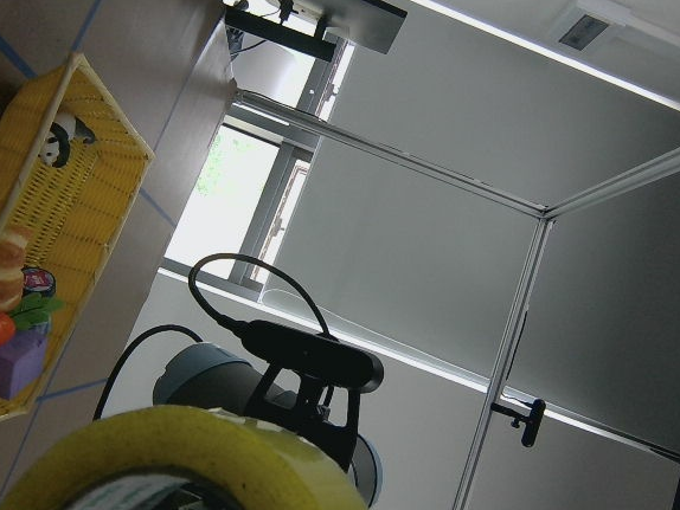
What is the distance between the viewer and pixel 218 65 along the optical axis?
118.4 centimetres

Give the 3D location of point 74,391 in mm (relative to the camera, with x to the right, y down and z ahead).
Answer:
(-522, 268, 1084)

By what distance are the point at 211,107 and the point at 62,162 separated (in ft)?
2.26

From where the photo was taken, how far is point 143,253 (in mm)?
1189

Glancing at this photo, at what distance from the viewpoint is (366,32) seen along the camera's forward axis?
1.11 metres

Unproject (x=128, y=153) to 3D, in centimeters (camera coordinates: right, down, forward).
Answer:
(-29.5, -14.2, 76.6)

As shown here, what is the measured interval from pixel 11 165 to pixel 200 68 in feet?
2.08

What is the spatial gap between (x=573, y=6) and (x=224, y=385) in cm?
239.2

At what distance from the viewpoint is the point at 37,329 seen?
68.0 cm

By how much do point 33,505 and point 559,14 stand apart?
8.896ft

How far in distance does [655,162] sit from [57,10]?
1056 millimetres

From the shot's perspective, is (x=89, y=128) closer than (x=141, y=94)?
Yes

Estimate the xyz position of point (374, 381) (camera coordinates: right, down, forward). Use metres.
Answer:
(0.022, 0.079, 0.342)

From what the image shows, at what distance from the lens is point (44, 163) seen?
59.5cm

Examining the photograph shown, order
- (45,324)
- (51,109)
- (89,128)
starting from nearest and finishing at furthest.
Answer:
(51,109)
(89,128)
(45,324)

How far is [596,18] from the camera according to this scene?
7.392 ft

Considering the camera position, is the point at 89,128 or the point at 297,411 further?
the point at 89,128

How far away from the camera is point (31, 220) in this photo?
0.67 metres

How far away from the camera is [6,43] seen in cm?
50.7

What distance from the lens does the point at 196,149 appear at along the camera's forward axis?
4.198 feet

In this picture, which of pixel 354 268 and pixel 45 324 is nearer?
pixel 45 324

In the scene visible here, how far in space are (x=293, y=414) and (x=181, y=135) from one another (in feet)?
2.92

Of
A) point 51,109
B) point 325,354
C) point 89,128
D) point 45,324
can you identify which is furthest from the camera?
point 45,324
